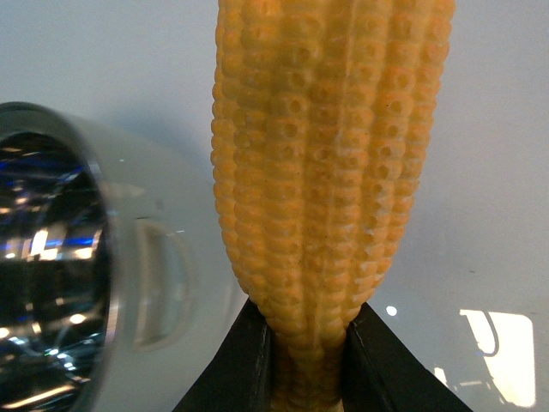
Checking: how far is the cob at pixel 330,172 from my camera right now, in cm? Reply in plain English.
That's 6.4 cm.
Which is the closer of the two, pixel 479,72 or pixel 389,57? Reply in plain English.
Pixel 389,57 is closer to the camera.
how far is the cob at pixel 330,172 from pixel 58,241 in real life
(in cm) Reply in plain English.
roughly 35.6 cm
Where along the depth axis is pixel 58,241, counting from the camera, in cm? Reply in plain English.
I'd say 33.7 cm.
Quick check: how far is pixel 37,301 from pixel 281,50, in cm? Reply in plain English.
Around 37.7 cm, point to point.
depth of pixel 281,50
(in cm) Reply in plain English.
Roughly 6.2 cm from the viewpoint.
